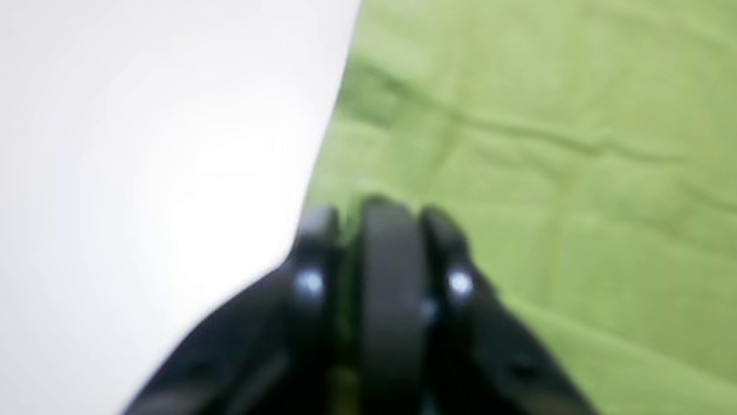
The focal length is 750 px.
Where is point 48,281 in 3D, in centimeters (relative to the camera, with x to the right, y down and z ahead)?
(-8.2, 1.9, 18.9)

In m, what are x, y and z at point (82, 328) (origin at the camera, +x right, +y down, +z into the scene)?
(-0.072, 0.031, 0.185)

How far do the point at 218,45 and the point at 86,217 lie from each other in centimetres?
6.8

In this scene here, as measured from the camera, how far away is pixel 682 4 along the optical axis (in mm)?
271

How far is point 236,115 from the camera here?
0.222 metres

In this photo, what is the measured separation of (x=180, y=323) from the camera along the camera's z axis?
189mm

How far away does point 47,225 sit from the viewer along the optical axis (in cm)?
19.7

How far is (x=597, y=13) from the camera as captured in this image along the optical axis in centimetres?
26.2

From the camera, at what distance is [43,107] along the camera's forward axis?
0.702ft

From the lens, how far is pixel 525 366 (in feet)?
0.281

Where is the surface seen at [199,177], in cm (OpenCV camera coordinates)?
(-4.7, -0.8, 21.0)

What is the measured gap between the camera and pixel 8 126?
0.210 meters

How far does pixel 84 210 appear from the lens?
20.1 cm
